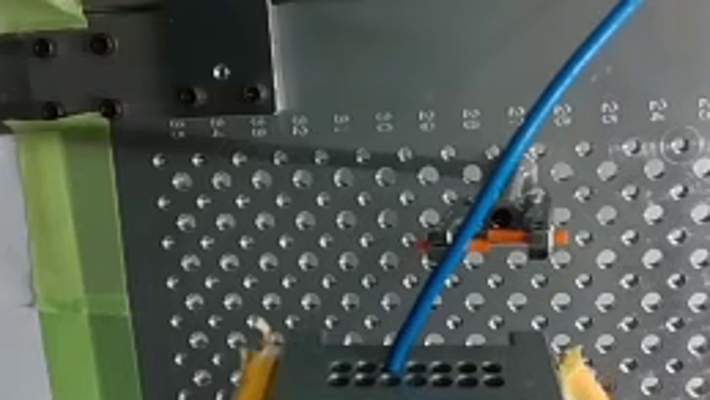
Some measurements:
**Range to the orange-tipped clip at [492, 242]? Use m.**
0.215m

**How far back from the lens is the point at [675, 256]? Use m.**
0.359m

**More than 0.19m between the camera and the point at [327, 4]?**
yes

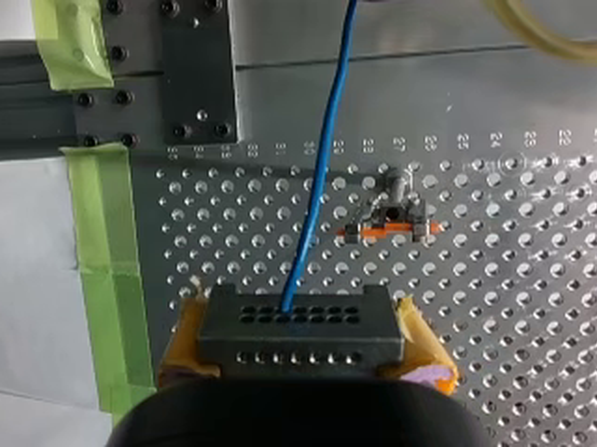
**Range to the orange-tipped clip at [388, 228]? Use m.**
0.222m

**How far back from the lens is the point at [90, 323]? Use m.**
0.444m

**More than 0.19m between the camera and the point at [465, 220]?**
yes

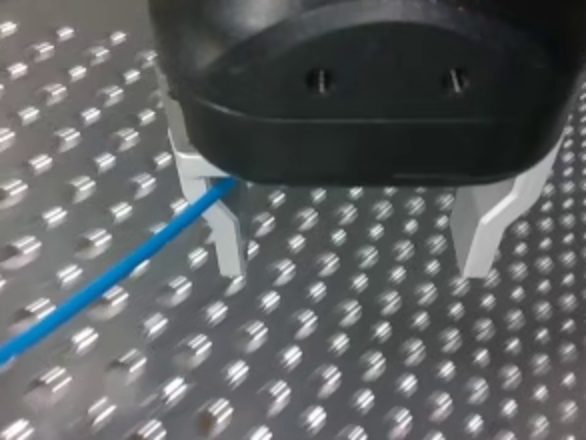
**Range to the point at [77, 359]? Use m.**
0.163m

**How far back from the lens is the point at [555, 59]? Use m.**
0.077m

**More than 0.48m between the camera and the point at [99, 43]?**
no

